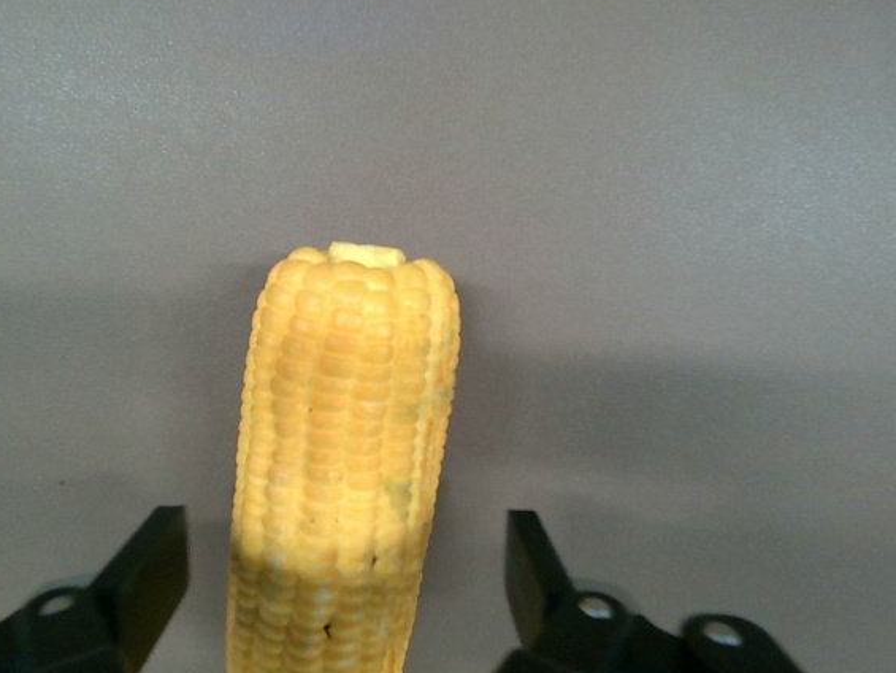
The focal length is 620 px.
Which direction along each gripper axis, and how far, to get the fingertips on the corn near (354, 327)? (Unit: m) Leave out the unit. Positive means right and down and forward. (+0.002, -0.058, -0.023)
